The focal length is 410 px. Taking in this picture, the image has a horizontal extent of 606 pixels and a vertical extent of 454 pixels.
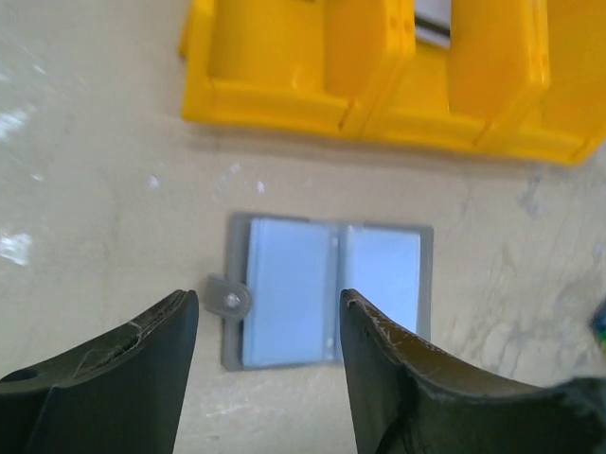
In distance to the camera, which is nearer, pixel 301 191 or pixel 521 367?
pixel 301 191

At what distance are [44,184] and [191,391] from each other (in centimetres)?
15.2

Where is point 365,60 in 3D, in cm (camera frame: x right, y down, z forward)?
(4.0, -10.6, 26.1)

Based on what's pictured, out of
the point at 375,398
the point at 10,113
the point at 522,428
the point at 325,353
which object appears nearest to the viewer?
the point at 522,428

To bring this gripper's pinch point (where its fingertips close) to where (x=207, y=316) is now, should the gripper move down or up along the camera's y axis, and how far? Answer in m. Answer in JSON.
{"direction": "down", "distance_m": 0.031}

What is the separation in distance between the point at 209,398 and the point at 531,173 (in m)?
0.354

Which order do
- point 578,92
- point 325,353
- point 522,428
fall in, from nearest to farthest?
point 522,428 < point 325,353 < point 578,92

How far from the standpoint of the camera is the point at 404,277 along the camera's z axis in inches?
12.28

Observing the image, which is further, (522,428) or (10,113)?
(10,113)

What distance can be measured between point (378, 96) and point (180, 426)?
0.794ft

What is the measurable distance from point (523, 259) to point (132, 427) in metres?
0.387

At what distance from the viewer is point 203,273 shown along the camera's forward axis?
0.261 m

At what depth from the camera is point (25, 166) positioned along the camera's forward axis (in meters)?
0.223

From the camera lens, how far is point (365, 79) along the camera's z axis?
10.28 inches

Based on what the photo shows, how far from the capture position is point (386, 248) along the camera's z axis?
30.3 cm

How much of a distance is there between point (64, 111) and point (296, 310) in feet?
0.620

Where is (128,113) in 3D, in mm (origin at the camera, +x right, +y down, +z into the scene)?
(-109, -70, 248)

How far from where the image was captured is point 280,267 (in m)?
0.271

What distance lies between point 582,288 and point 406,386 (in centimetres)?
43.9

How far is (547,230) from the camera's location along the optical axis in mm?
403

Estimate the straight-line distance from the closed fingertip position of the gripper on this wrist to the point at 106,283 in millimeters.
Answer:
136

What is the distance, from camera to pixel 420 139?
11.94 inches

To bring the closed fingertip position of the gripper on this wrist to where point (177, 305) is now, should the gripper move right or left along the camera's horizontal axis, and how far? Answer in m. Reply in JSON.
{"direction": "left", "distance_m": 0.024}

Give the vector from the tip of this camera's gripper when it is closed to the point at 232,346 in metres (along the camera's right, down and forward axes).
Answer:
(-0.033, 0.051, 0.114)

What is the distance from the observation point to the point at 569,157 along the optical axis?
0.372 metres

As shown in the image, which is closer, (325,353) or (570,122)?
(325,353)

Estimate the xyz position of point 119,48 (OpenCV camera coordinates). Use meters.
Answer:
(-0.114, -0.111, 0.249)
